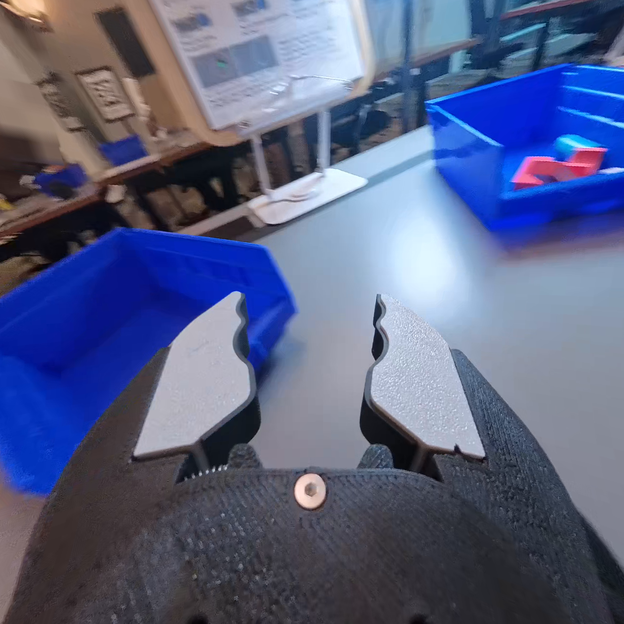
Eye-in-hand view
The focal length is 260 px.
Q1. Estimate the real-world distance between the spot at 226,602 and the white sign stand at 304,192. Report lengths in centimeters. Answer in JSON.
A1. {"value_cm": 59.0}

Q2. Is it the case that the white sign stand at 304,192 is closer to the camera than the spot at 41,8? Answer in JSON.
A2. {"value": true}

Q3. camera to the spot at 296,146 distance pls
Report lengths in centimeters. Answer in JSON.
A3. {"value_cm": 212.3}

Q4. Please report how much more distance separates the camera from the spot at 283,229 than from the spot at 226,602. Report lengths in centimeters. Answer in JSON.
A4. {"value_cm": 44.1}

Q5. distance camera the spot at 76,553
Report lengths in centimeters. Answer in JSON.
A5. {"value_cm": 4.5}

Q6. Work out which of the spot at 513,266 and the spot at 185,297 is closer to the camera. Answer in JSON.
A6. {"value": "spot at 513,266"}

